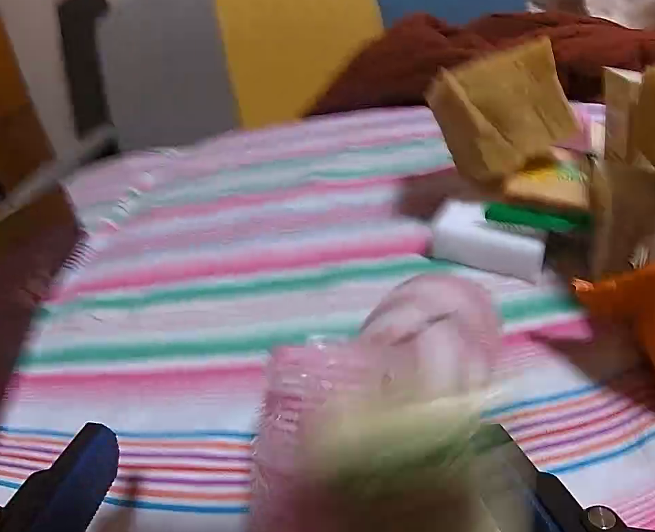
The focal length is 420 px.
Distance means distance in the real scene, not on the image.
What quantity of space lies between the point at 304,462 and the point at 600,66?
0.548 metres

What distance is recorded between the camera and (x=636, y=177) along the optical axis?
15.3 cm

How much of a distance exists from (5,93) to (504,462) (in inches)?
66.04

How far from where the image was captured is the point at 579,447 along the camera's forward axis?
0.115 meters

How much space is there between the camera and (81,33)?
987mm

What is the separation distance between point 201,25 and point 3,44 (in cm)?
89.4

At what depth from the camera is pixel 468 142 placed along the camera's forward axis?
8.18 inches

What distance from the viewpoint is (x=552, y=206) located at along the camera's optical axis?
186mm

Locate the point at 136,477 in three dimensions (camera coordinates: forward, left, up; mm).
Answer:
(132, 71, -79)

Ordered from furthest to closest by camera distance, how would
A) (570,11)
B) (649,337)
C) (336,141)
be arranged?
(570,11)
(336,141)
(649,337)

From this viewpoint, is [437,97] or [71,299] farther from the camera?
[71,299]

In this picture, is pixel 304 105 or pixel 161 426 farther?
pixel 304 105

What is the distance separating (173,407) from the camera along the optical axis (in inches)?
6.35

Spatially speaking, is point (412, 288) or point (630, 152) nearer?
point (412, 288)

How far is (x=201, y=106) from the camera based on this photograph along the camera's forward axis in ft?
3.202

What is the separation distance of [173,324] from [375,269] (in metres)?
0.109

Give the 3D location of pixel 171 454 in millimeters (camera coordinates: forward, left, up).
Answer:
(140, 58, -71)

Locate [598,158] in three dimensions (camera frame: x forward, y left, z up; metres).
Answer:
(0.183, -0.142, 0.059)

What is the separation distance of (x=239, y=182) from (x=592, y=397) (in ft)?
1.021

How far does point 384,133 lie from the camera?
398mm

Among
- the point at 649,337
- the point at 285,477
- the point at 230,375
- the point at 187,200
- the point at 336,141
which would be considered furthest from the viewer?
the point at 336,141

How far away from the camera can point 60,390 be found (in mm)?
177

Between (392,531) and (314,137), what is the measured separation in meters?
0.397
